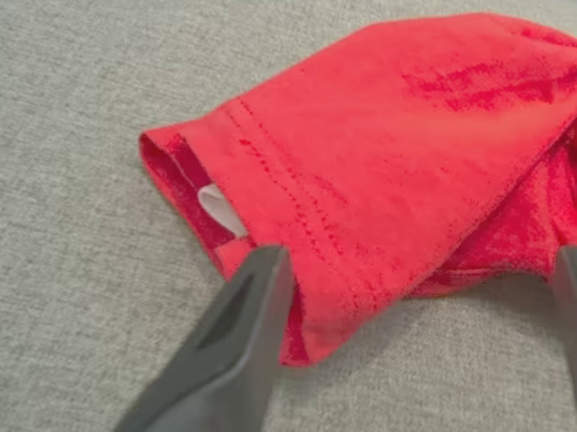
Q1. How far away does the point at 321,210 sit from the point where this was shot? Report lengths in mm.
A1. 154

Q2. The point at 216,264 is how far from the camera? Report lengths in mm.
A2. 172

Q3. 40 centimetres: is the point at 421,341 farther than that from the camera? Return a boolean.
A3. false

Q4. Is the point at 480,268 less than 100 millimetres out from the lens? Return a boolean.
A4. false

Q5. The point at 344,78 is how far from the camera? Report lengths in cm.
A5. 18.1

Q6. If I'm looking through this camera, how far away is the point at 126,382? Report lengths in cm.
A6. 15.0

